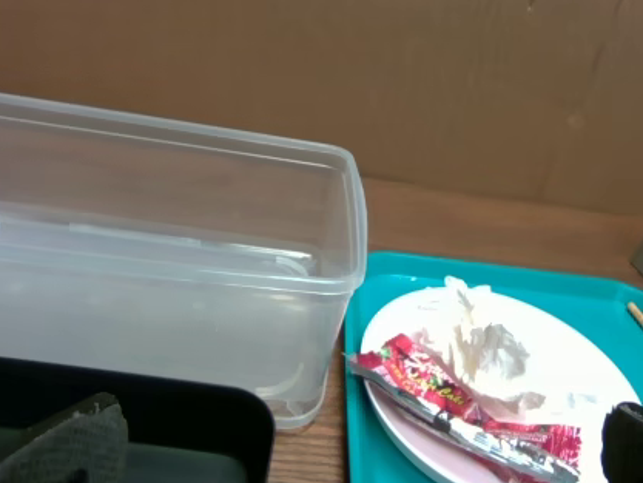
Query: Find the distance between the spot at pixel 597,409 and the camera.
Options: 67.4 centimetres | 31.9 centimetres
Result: 31.9 centimetres
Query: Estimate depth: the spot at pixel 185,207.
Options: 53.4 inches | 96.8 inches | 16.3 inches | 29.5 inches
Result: 16.3 inches
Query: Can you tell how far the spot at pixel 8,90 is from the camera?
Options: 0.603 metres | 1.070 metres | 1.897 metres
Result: 0.603 metres
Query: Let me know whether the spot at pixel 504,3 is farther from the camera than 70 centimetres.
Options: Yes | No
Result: No
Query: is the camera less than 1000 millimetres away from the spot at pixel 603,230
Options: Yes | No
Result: Yes
